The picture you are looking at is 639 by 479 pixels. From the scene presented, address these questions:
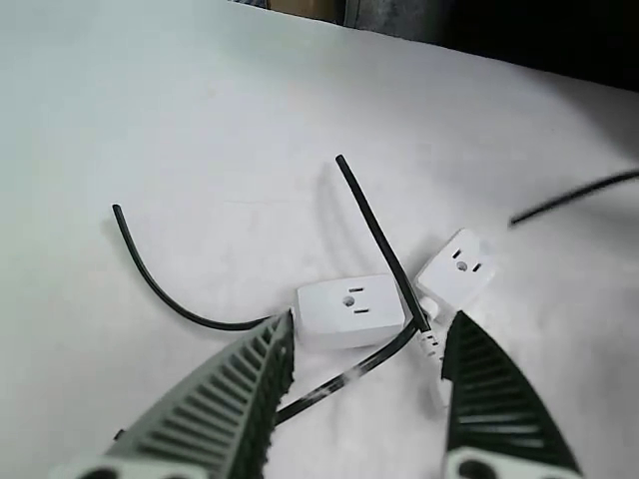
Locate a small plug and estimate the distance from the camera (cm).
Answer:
[428,343], 19.8 cm

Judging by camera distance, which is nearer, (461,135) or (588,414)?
(588,414)

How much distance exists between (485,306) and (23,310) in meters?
0.214

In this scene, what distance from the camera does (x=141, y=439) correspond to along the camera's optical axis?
0.271ft

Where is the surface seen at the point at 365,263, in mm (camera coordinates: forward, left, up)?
(232, -28, -15)

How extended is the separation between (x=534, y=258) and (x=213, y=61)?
0.241 m

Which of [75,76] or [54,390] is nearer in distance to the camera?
[54,390]

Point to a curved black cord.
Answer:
(161, 290)

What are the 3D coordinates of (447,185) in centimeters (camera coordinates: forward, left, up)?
(26.9, -8.1, 2.9)

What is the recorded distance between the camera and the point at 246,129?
28.0 centimetres

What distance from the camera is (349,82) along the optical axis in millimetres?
309

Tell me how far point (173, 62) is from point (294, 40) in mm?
88

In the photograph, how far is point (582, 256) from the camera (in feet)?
0.810

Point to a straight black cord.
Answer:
[375, 231]

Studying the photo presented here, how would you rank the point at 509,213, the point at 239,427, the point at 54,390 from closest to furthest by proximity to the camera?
the point at 239,427 < the point at 54,390 < the point at 509,213

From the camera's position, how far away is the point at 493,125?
297 millimetres

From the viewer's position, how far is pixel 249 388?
9.8 cm

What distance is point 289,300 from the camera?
0.216 m

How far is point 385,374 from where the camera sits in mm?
196

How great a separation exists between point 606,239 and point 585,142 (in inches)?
2.97
